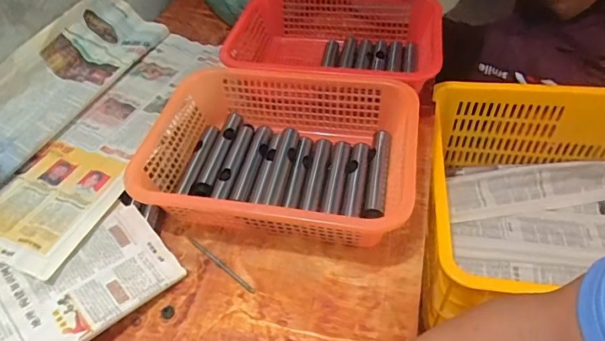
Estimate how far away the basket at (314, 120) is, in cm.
56.9
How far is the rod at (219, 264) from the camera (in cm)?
51.5
